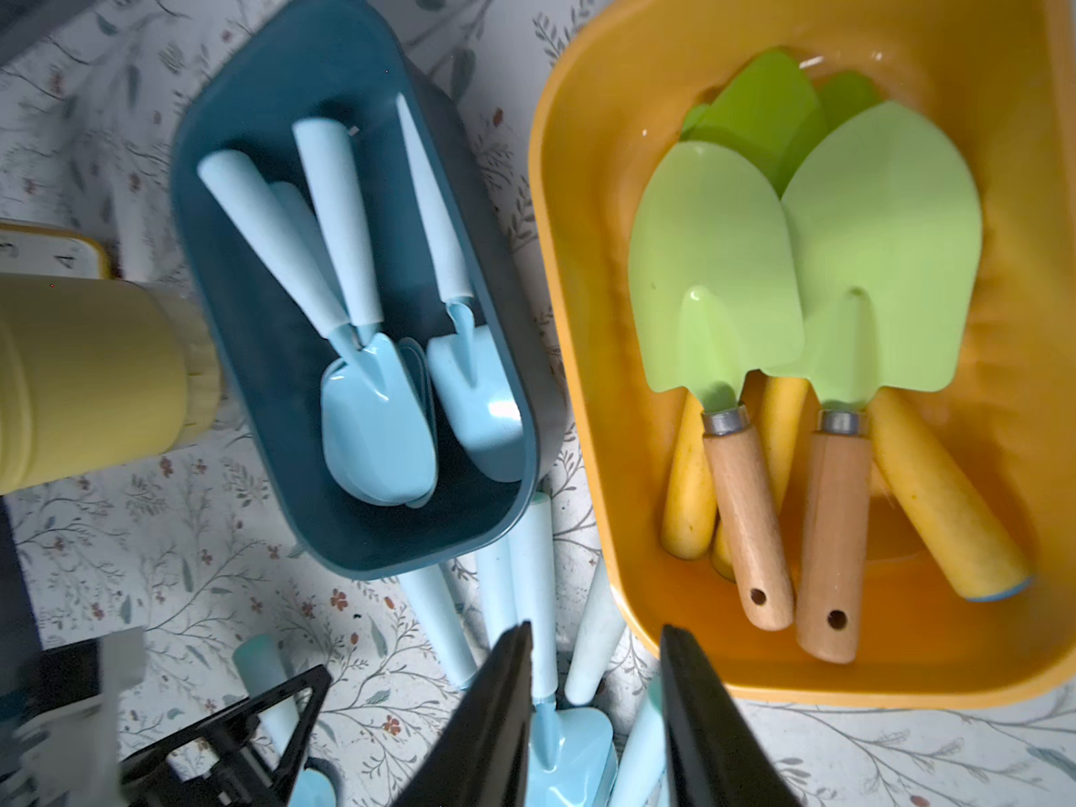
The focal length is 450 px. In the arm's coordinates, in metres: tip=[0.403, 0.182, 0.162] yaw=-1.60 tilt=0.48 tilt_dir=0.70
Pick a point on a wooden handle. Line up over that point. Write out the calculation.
Wooden handle: at (829, 609)
Spot straight below the gripper: (688, 487)
Gap right in the image ≈ 0.057 m
Gap up in the image ≈ -0.030 m
Image right, in the arm's axes = (cos(yaw), sin(yaw)) = (cos(-1.60), sin(-1.60)) = (-0.029, -1.000)
Image up, in the arm's axes = (-sin(yaw), cos(yaw)) = (1.000, -0.029)
Move = gap right × image right + gap up × image up = 0.057 × (-0.029, -1.000) + (-0.030) × (1.000, -0.029) = (-0.032, -0.056) m
New position = tip + move = (0.403, 0.182) + (-0.032, -0.056) = (0.371, 0.126) m
Length of the move = √((-0.032)² + (-0.056)²) = 0.064 m
Lined up already (within 0.02 m)? 0.064 ≥ 0.02, so no
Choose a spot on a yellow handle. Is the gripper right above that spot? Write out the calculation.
Yellow handle: at (986, 567)
Spot straight below the gripper: (688, 487)
Gap right in the image ≈ 0.107 m
Gap up in the image ≈ -0.012 m
Image right, in the arm's axes = (cos(yaw), sin(yaw)) = (cos(-1.60), sin(-1.60)) = (-0.029, -1.000)
Image up, in the arm's axes = (-sin(yaw), cos(yaw)) = (1.000, -0.029)
Move = gap right × image right + gap up × image up = 0.107 × (-0.029, -1.000) + (-0.012) × (1.000, -0.029) = (-0.015, -0.107) m
New position = tip + move = (0.403, 0.182) + (-0.015, -0.107) = (0.388, 0.075) m
Length of the move = √((-0.015)² + (-0.107)²) = 0.108 m
Lined up (within 0.02 m)? 0.108 ≥ 0.02, so no
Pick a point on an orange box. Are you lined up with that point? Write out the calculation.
Orange box: at (977, 62)
Spot straight below the gripper: (688, 487)
Gap right in the image ≈ 0.095 m
Gap up in the image ≈ 0.151 m
Image right, in the arm's axes = (cos(yaw), sin(yaw)) = (cos(-1.60), sin(-1.60)) = (-0.029, -1.000)
Image up, in the arm's axes = (-sin(yaw), cos(yaw)) = (1.000, -0.029)
Move = gap right × image right + gap up × image up = 0.095 × (-0.029, -1.000) + 0.151 × (1.000, -0.029) = (0.148, -0.099) m
New position = tip + move = (0.403, 0.182) + (0.148, -0.099) = (0.551, 0.083) m
Length of the move = √(0.148² + (-0.099)²) = 0.178 m
Lined up (within 0.02 m)? 0.178 ≥ 0.02, so no
